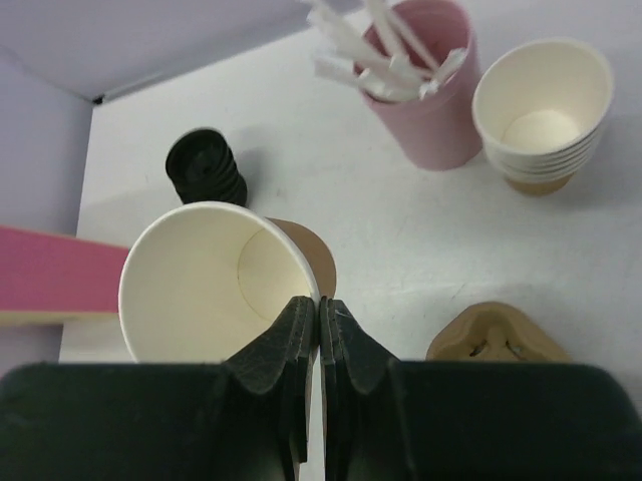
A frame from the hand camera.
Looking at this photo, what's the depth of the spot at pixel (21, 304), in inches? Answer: ~19.5in
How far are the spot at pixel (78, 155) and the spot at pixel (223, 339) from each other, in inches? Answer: ~32.2in
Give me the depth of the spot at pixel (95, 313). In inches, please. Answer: ~22.8in
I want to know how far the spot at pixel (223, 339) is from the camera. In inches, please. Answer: ~7.8in
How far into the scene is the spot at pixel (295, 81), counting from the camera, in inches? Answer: ~23.2in
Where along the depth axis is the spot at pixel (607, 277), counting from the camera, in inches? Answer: ~14.3in
